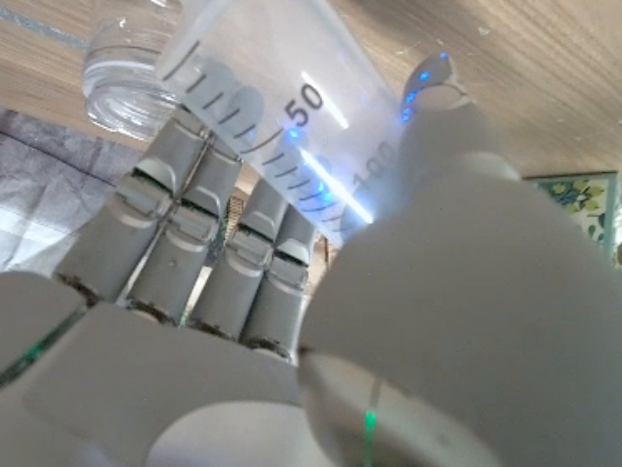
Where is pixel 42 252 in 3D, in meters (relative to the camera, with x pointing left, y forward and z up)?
(0.390, 0.477, -0.026)

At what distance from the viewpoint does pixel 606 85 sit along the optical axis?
1.005 ft

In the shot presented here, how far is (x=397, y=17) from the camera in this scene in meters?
0.244

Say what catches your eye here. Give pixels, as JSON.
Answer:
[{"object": "marked barrel", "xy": [270, 50]}, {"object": "glass cup", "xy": [132, 72]}]

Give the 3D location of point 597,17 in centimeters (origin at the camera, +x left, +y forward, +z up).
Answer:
(-15.1, 24.1, 10.8)

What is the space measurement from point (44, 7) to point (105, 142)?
30.8 cm

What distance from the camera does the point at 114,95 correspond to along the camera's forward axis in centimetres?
17.3

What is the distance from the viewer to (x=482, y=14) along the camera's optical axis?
0.240 meters

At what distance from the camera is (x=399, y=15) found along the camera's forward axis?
243 millimetres

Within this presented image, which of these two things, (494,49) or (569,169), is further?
(569,169)

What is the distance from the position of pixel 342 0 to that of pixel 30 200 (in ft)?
1.569

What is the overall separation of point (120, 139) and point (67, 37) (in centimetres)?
24.8

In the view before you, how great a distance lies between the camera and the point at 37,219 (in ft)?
1.536

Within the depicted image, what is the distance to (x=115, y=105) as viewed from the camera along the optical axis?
0.180 metres

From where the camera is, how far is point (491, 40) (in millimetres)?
264

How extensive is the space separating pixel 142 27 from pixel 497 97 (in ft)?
0.905
